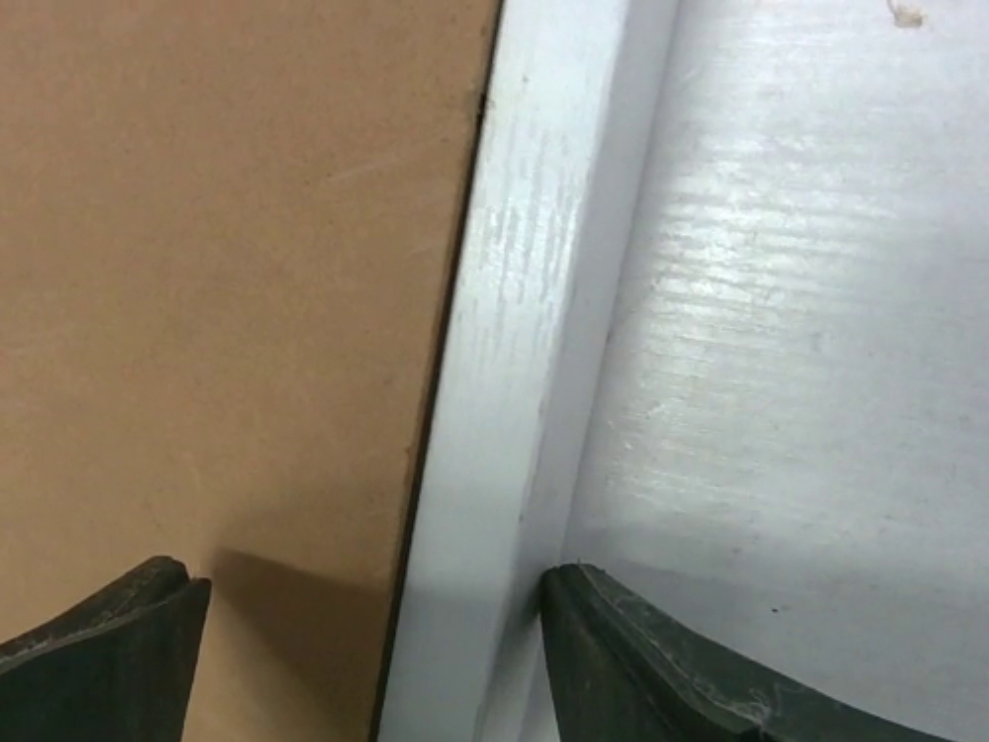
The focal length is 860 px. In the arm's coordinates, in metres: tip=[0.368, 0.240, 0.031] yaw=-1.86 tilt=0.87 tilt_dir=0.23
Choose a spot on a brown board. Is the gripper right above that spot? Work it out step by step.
Brown board: at (2, 258)
Going straight down, the gripper lands at: (382, 571)
Error right in the picture ≈ -0.092 m
Error up in the picture ≈ 0.059 m
Picture right, in the arm's axes = (cos(yaw), sin(yaw)) = (cos(-1.86), sin(-1.86)) = (-0.285, -0.958)
Picture up, in the arm's axes = (-sin(yaw), cos(yaw)) = (0.958, -0.285)
Move = error right · picture right + error up · picture up = -0.092 · (-0.285, -0.958) + 0.059 · (0.958, -0.285) = (0.083, 0.071) m
Goal = tip + move = (0.368, 0.240) + (0.083, 0.071) = (0.451, 0.311) m
Length of the move = √(0.083² + 0.071²) = 0.109 m
Lined up (within 0.02 m)? 0.109 ≥ 0.02, so no
